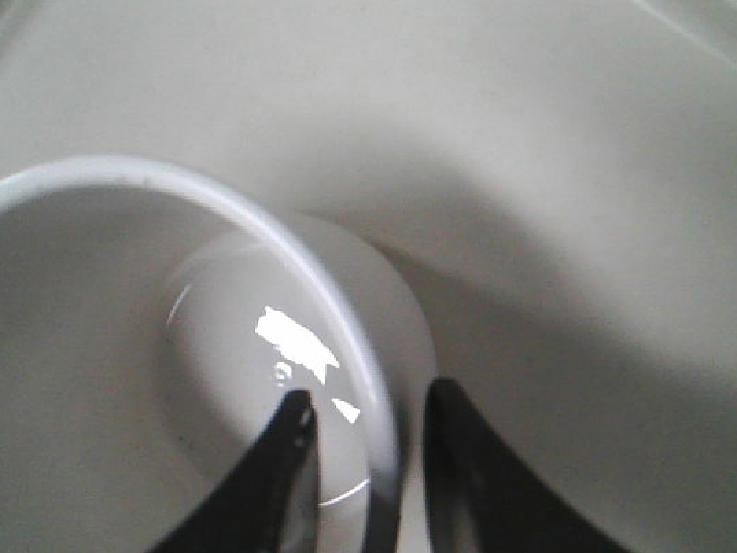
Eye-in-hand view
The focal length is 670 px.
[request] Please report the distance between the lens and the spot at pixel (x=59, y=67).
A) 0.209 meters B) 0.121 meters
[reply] A) 0.209 meters
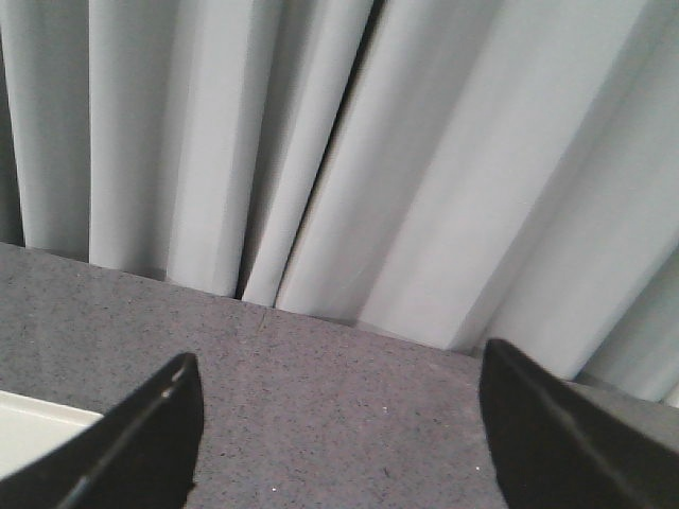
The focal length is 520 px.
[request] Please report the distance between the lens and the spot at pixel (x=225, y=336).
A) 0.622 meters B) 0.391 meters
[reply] A) 0.622 meters
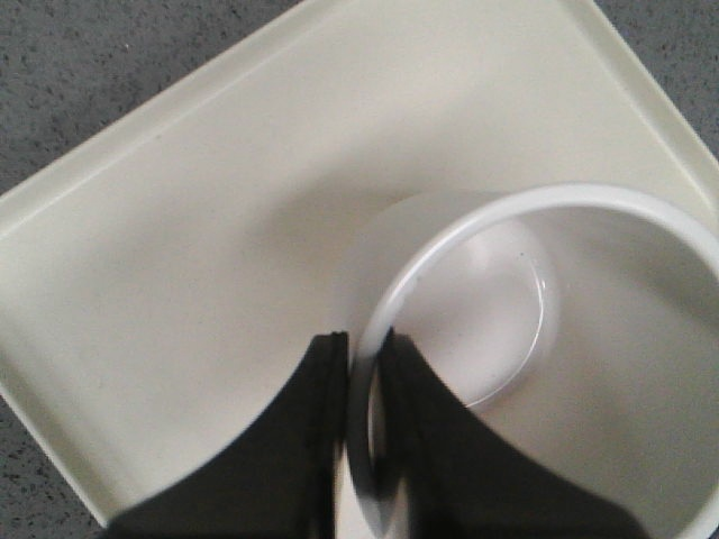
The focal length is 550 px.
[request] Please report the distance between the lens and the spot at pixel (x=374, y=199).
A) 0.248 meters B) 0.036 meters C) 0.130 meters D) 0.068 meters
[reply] A) 0.248 meters
